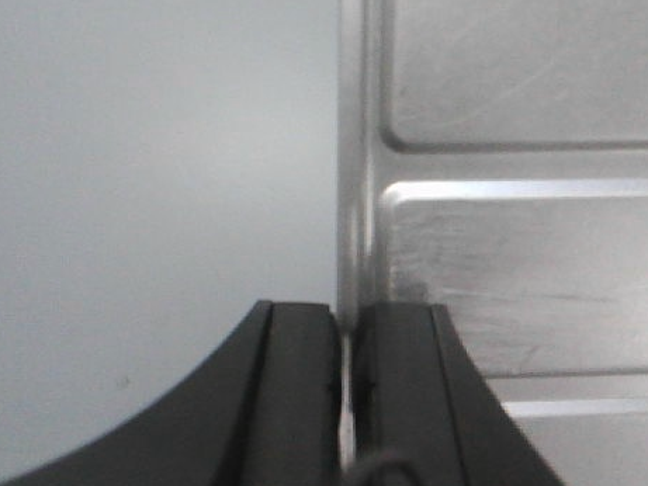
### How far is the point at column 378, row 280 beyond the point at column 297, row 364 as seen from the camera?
Roughly 3.0 cm farther from the camera.

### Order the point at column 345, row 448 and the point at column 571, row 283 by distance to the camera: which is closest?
The nearer one is the point at column 345, row 448.

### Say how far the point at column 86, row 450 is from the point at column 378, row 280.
About 6.5 cm.

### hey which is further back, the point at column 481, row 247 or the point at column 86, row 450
The point at column 481, row 247 is more distant.

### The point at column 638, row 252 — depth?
12.9 cm or so.

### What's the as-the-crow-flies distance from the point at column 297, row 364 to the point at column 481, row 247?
About 4.7 cm.

